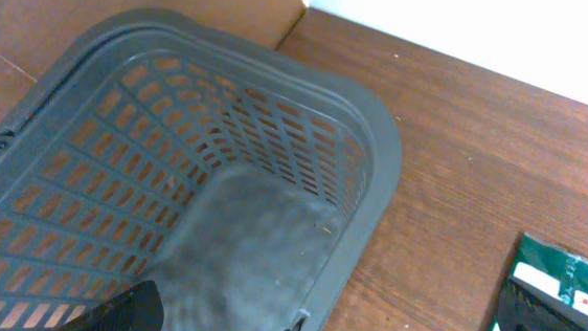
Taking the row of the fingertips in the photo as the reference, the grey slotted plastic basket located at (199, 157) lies above it.
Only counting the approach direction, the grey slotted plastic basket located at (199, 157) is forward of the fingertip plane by 36.9 centimeters.
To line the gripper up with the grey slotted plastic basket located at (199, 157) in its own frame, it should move 18.6 centimeters left and 11.2 centimeters down.
